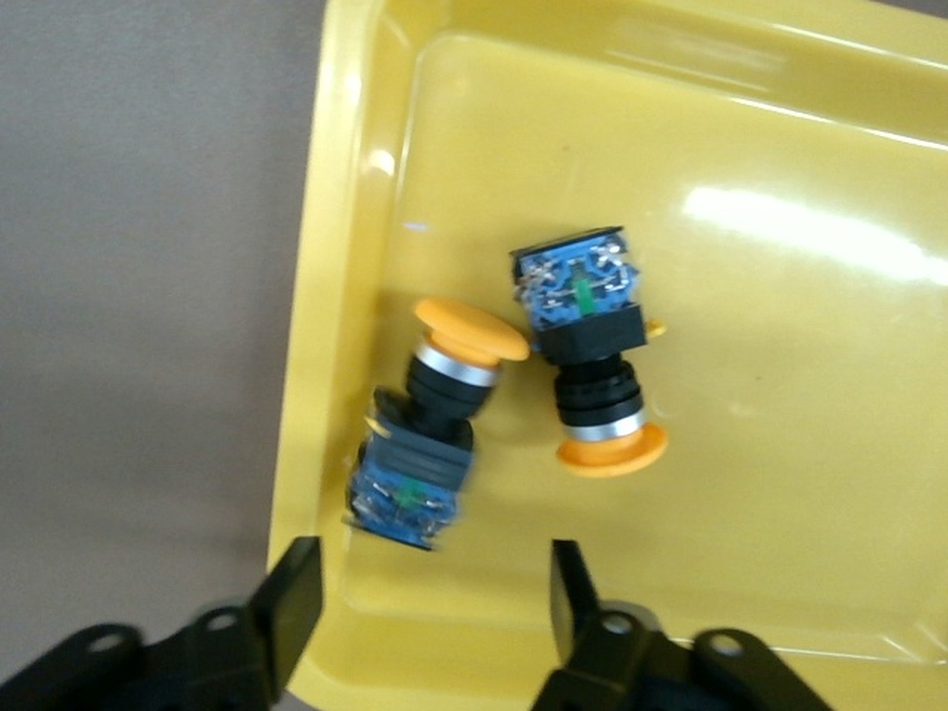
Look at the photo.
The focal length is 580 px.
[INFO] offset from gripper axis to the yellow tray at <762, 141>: right by 0.11m and up by 0.13m
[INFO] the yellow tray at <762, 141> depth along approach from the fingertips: 0.05m
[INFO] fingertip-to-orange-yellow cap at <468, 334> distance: 0.07m
